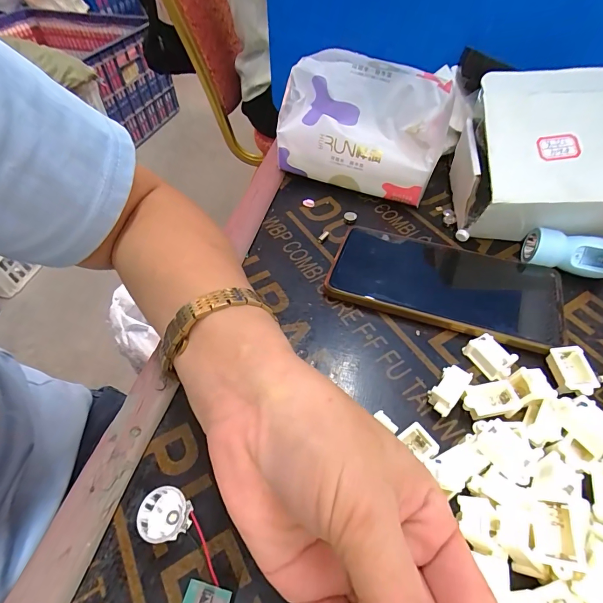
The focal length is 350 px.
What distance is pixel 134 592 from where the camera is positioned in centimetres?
16.1

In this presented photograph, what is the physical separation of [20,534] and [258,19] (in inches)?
39.06

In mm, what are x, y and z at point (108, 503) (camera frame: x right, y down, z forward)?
(-98, 103, 178)

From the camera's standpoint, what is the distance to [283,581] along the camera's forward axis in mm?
127

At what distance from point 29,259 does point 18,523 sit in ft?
0.728

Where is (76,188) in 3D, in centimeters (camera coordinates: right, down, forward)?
(-13.1, -6.6, 20.4)

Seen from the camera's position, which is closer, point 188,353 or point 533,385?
point 188,353

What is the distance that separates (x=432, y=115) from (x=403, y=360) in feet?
0.655

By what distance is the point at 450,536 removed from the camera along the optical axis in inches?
4.89

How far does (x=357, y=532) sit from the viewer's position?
100 mm

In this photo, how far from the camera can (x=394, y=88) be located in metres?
0.292

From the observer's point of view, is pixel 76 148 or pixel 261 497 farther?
pixel 76 148

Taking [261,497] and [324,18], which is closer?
[261,497]

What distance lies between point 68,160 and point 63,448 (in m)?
0.283

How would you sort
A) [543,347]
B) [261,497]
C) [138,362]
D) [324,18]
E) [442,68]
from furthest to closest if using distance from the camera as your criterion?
[138,362]
[442,68]
[324,18]
[543,347]
[261,497]

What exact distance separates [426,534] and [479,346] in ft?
0.435

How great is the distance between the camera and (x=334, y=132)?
30.9 centimetres

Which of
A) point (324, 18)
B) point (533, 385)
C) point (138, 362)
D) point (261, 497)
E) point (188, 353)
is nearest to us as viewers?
point (261, 497)

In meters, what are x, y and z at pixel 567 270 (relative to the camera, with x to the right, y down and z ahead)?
(0.204, -0.024, 0.269)

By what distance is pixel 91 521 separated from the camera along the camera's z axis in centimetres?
17.2

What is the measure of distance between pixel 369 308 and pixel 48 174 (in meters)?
0.212

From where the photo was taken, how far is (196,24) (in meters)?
0.809

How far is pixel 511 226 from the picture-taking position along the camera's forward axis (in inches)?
11.05
